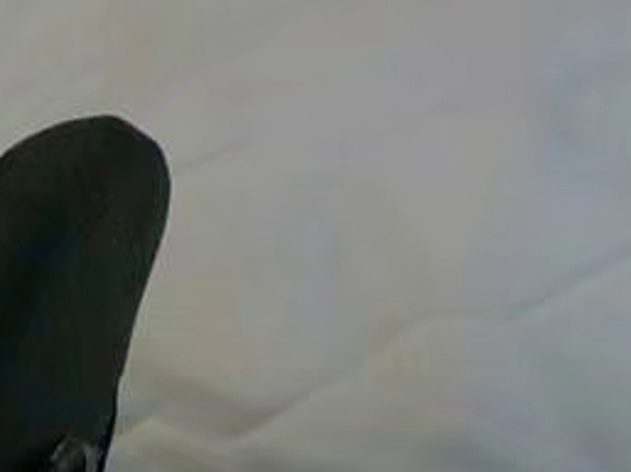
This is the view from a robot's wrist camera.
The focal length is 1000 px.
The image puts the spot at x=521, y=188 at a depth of 41.2 cm.
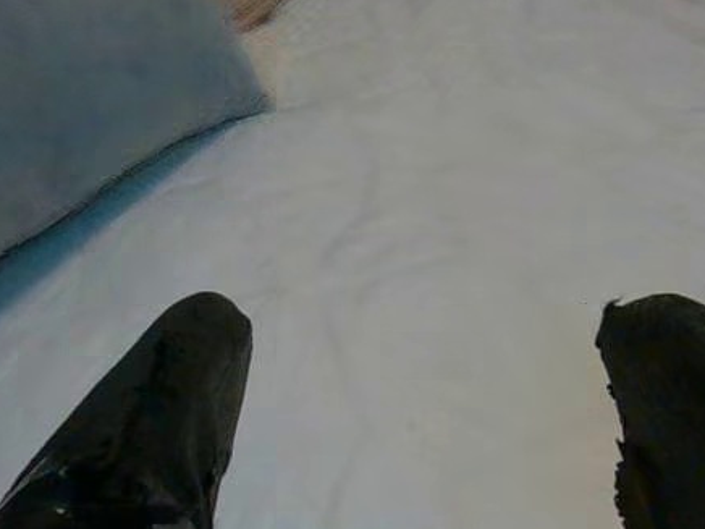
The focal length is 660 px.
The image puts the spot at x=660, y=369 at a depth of 8.2 cm.
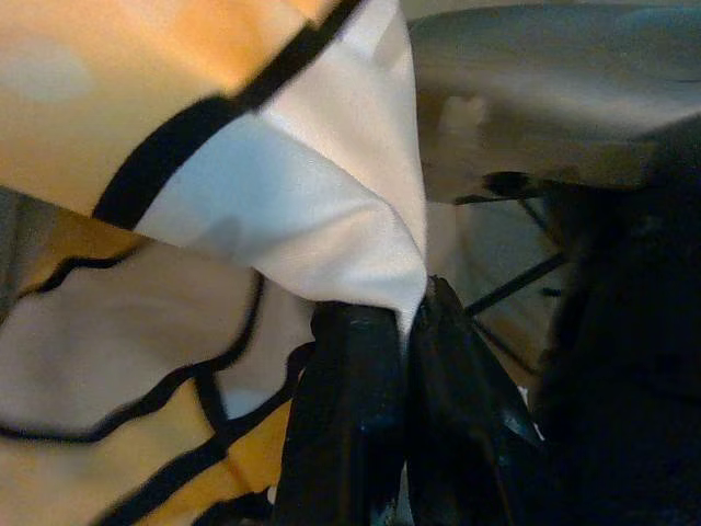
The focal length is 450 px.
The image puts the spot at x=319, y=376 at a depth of 6.5 cm.
